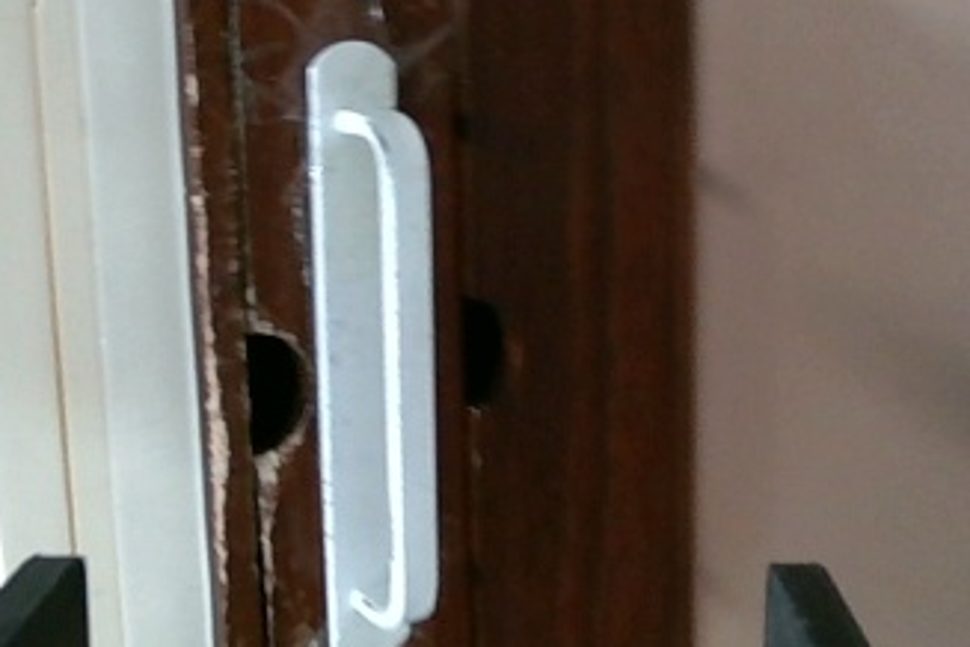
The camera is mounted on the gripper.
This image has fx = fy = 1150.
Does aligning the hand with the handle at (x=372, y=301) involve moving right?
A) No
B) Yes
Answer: A
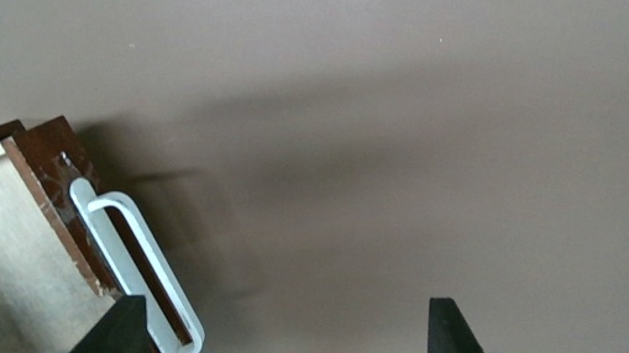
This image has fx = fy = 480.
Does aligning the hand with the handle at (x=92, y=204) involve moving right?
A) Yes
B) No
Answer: B
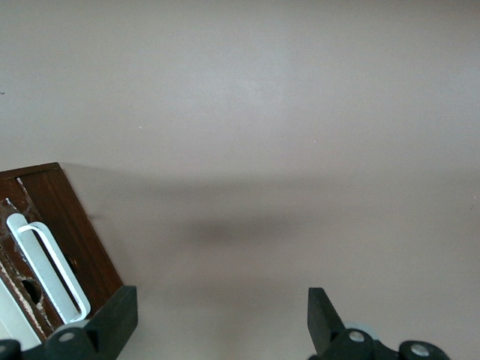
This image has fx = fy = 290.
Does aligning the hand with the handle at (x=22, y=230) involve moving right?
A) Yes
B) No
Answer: B
